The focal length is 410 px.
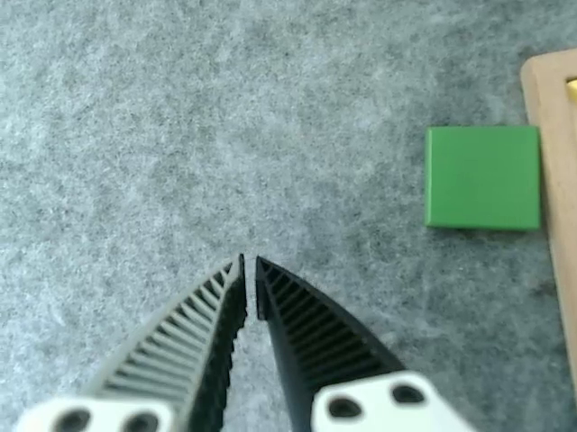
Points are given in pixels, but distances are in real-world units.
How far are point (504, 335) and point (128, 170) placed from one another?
0.149m

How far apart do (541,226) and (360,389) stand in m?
0.094

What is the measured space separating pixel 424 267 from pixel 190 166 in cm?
9.5

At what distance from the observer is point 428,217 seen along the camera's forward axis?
13.4 cm

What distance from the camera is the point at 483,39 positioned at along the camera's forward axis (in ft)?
0.462

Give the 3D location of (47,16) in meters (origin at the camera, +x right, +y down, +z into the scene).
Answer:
(-0.106, -0.089, 0.180)

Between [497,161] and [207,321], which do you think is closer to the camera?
[207,321]

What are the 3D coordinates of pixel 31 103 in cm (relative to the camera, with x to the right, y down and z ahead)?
(-11.1, -5.0, 17.7)

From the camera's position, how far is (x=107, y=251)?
0.537ft

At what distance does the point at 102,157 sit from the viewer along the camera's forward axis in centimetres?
16.8

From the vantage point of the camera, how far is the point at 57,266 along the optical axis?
0.551 ft

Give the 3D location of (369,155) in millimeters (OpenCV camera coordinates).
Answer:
(29, -23, 145)

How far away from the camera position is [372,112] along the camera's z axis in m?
0.147

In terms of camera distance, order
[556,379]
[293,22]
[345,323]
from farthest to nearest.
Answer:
1. [293,22]
2. [556,379]
3. [345,323]

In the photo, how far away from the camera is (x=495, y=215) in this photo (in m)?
0.129

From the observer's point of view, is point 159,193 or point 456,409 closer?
point 456,409

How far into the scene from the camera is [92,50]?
0.173m

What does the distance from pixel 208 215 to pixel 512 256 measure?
10.7 centimetres

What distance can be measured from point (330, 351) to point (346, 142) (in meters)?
0.082

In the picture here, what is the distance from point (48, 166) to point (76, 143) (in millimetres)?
16

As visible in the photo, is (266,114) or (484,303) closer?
(484,303)

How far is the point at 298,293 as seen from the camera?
0.356 ft

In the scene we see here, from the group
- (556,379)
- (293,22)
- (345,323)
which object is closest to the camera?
(345,323)
